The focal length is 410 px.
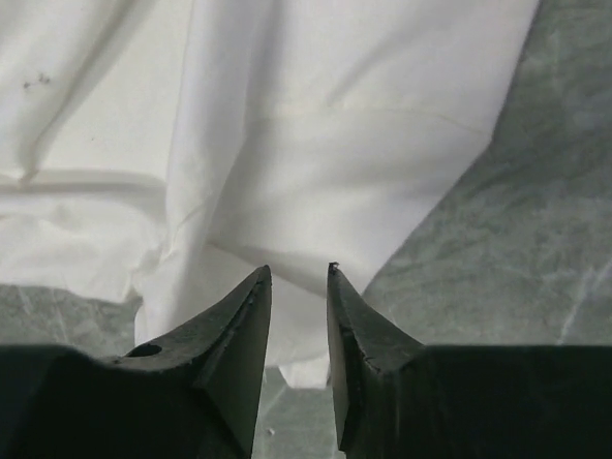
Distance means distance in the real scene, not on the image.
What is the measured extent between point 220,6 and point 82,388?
0.520 ft

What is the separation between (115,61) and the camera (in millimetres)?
188

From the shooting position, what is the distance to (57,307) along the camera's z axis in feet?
0.937

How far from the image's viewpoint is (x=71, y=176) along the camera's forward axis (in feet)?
0.746

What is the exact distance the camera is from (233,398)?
0.083 m

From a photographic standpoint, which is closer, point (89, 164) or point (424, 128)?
point (424, 128)

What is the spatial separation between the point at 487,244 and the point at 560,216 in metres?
0.031

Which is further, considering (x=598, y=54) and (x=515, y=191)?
(x=515, y=191)

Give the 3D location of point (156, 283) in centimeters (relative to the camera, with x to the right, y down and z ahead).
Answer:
(-6.4, 2.3, 17.5)

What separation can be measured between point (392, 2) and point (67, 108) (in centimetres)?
16.7

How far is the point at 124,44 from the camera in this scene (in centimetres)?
18.4

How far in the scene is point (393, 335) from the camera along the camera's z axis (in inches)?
3.37

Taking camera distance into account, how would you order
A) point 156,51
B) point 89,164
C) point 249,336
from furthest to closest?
point 89,164
point 156,51
point 249,336

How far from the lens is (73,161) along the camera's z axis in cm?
22.2

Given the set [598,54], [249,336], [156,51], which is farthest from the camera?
[156,51]

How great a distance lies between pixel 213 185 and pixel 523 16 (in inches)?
5.03

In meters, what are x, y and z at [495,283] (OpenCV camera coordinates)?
(0.089, 0.025, 0.187)

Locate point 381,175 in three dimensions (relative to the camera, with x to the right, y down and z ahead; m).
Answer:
(0.034, -0.024, 0.179)

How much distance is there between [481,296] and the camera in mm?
192

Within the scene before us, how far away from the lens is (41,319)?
0.975ft

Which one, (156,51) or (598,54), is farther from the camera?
(156,51)

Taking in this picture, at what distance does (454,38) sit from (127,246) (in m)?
0.201

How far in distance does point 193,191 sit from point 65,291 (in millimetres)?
174
